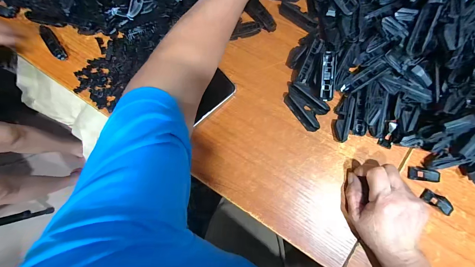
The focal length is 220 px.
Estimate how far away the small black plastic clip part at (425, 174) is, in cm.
32.6
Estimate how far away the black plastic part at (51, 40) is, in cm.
41.3
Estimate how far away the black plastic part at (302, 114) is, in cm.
35.5
